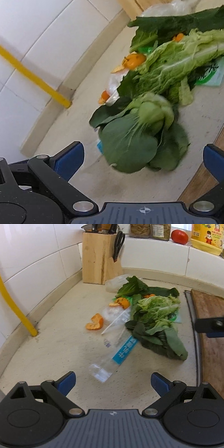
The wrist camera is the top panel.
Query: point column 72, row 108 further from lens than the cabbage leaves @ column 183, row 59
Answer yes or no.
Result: Yes.
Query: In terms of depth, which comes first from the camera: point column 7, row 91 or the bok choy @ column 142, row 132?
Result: The bok choy @ column 142, row 132.
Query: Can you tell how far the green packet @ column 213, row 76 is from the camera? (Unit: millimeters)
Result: 232mm.
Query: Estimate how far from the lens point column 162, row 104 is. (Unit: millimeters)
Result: 226mm.
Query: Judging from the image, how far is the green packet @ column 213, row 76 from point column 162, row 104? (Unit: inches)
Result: 3.2in.
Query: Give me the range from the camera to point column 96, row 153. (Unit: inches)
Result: 13.0in.
